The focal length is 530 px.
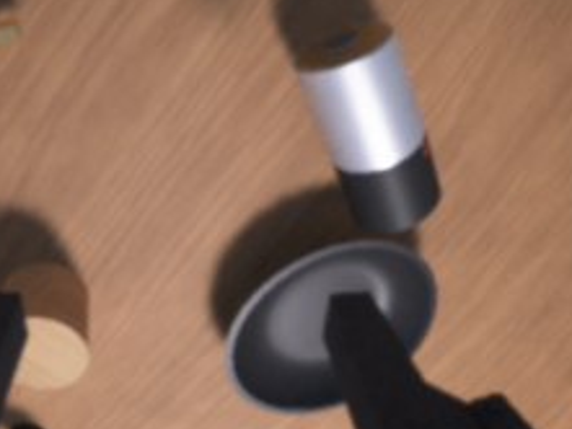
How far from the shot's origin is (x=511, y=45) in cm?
19.0

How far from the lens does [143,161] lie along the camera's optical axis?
0.544 feet

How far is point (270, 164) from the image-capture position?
181 millimetres

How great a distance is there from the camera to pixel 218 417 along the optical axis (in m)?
0.238

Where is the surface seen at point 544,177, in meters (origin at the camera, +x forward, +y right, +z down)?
(0.230, 0.123, -0.014)

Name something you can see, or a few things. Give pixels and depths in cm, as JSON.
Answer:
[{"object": "cylinder", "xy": [53, 324], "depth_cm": 14.9}, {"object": "battery", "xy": [371, 125], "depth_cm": 14.9}, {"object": "bowl", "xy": [293, 316], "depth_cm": 21.3}]

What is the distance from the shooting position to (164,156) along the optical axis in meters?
0.167

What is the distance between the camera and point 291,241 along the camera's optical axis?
19.9cm

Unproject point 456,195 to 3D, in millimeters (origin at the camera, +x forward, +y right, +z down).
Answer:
(216, 72, -7)

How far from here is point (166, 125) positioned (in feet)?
0.533

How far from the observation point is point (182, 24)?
0.488 ft
